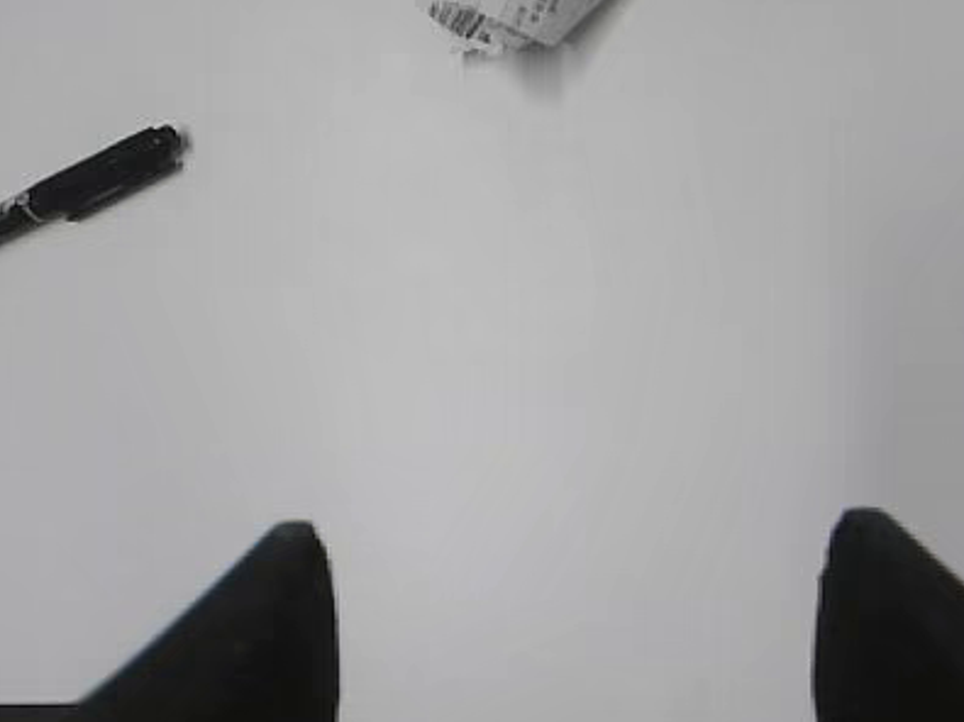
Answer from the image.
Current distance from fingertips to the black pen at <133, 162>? 281 mm
